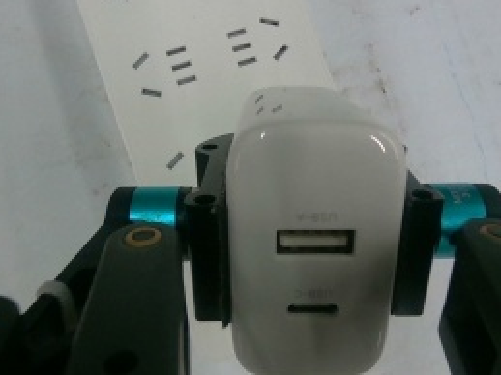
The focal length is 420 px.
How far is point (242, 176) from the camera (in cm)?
7.9
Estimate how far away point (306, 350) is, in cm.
9.2
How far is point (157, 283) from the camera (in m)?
0.064
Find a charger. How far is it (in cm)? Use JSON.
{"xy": [316, 242], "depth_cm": 8.4}
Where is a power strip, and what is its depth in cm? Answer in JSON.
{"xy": [192, 49], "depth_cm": 16.6}
